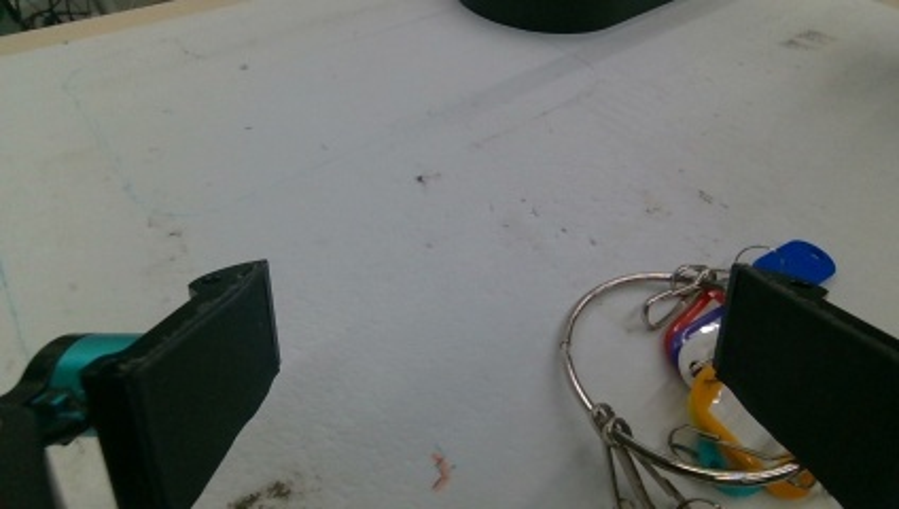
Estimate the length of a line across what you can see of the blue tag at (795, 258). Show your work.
True size ≈ 3.1 cm
Edge pixels: (769, 251), (835, 270)
Apparent size = √((835 − 769)² + (270 − 251)²) = 69 px
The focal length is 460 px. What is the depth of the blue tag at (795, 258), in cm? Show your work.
Distance = focal length × true size ÷ apparent size = 460 × 3.1 ÷ 69 = 20.7 cm
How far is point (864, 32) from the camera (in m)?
0.378
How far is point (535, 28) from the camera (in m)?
0.343
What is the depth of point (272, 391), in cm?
15.9
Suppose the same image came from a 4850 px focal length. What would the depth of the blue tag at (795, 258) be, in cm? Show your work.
Distance = focal length × true size ÷ apparent size = 4850 × 3.1 ÷ 69 = 217.9 cm
